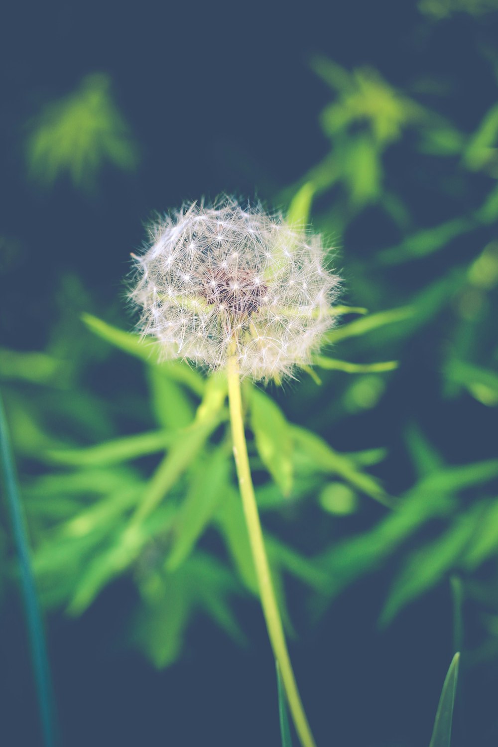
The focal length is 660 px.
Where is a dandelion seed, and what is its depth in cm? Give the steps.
Pixel: (234, 288)
Edges: (133, 258), (333, 316)
Apparent size = √((333 − 133)² + (316 − 258)²) = 208 px
Real size ≈ 4.4 cm
Depth = focal length × real size / apparent size = 660 × 4.4 / 208 = 14.0 cm
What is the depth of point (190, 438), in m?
0.19
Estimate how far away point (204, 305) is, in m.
0.13
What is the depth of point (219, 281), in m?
0.13
